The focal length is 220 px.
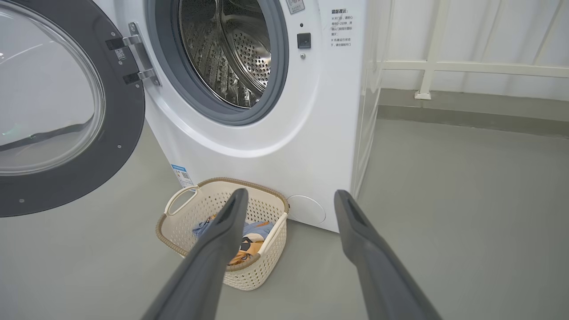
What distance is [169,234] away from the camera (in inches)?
19.70

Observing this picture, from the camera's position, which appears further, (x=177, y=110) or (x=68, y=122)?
(x=177, y=110)

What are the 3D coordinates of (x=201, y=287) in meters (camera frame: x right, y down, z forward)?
(-0.024, 0.037, 0.064)

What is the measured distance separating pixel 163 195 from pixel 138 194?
4.28 inches

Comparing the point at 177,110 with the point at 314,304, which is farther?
the point at 177,110

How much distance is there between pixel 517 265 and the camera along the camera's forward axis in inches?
17.03

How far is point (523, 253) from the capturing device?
1.474 feet

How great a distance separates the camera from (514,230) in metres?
0.498

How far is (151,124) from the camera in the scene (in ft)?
2.011

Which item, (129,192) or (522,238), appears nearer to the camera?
(522,238)

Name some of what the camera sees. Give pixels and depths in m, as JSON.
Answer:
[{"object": "cream basket", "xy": [195, 208], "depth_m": 0.579}, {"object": "white railing", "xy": [467, 66], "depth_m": 0.856}, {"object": "white washing machine", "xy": [275, 146], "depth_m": 0.472}]

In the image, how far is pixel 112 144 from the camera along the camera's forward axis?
47.4cm

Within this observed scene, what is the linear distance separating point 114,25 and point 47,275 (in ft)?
2.182

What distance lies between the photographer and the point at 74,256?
0.600 m

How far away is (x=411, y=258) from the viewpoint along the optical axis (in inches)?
18.96

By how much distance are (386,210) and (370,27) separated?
468mm

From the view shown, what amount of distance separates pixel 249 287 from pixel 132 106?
0.467m

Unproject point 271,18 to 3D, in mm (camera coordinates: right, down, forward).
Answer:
(-16, -219, 335)
